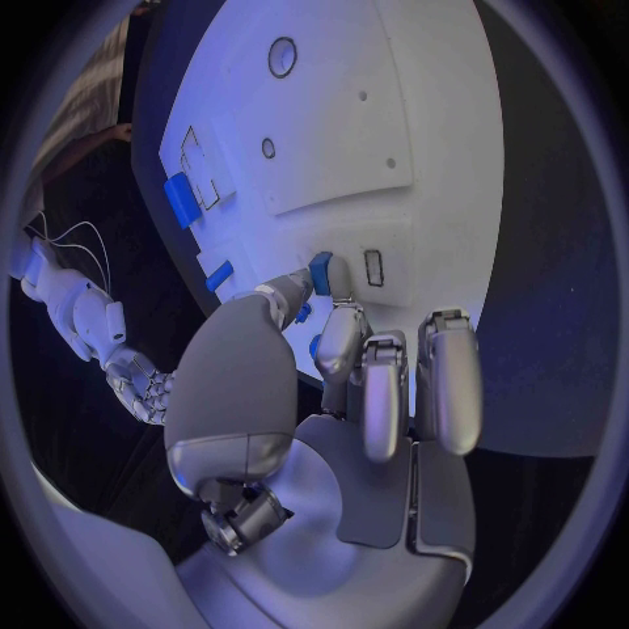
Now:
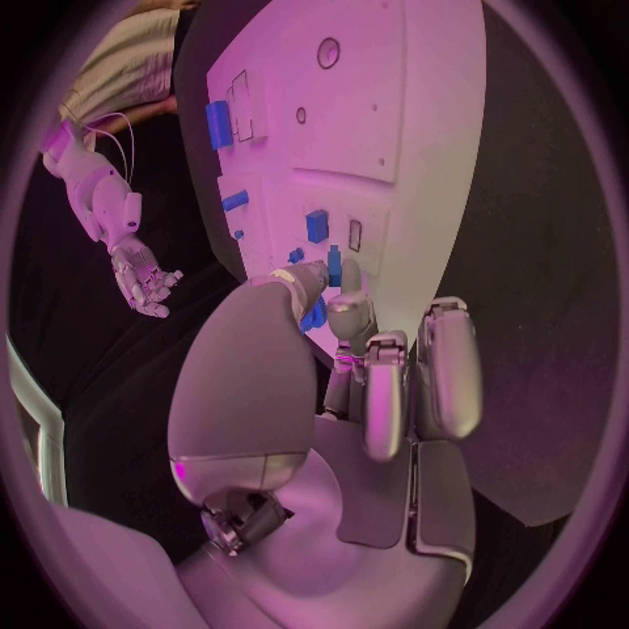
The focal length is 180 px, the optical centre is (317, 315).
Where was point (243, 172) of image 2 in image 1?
[220, 241]
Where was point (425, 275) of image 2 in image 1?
[469, 283]
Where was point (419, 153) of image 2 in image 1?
[436, 135]
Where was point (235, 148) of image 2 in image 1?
[205, 219]
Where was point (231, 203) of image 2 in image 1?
[217, 279]
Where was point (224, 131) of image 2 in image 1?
[190, 204]
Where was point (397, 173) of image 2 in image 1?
[413, 170]
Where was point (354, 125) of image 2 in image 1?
[341, 129]
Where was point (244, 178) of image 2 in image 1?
[223, 248]
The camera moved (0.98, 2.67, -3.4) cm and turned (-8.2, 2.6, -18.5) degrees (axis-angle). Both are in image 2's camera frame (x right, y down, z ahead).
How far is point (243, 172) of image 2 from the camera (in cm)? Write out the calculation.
Same point in image 1: (220, 241)
Lens distortion: too large to triangulate
Depth: about 23.1 cm
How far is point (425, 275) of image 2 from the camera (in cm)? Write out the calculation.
Same point in image 1: (469, 283)
Lens distortion: too large to triangulate
Depth: about 12.7 cm
